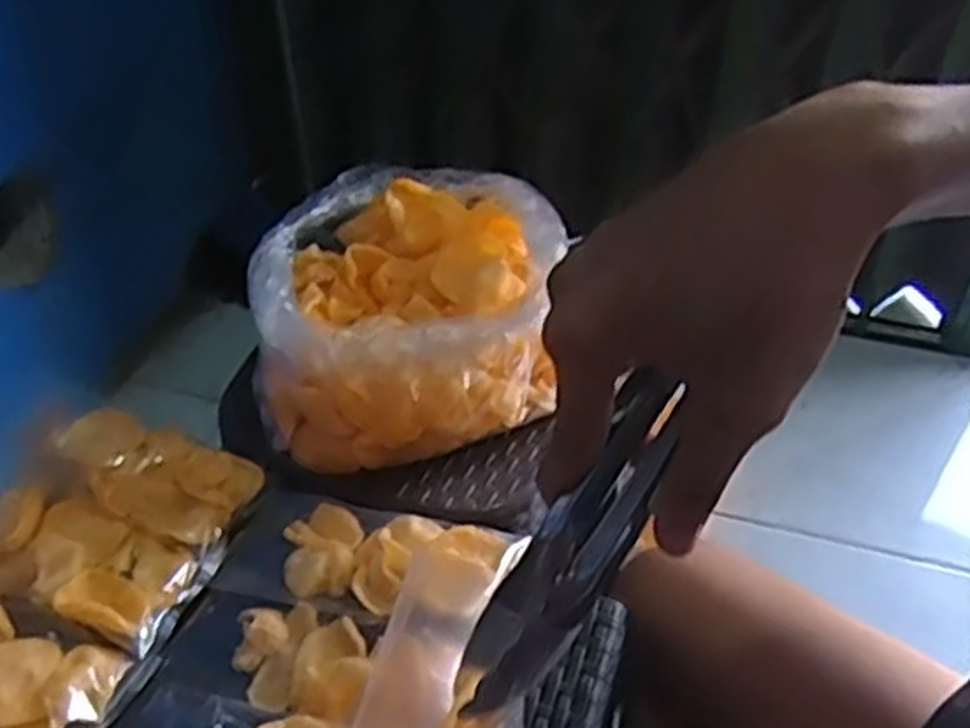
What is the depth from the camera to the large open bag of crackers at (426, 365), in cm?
70.2
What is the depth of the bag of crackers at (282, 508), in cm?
62.7
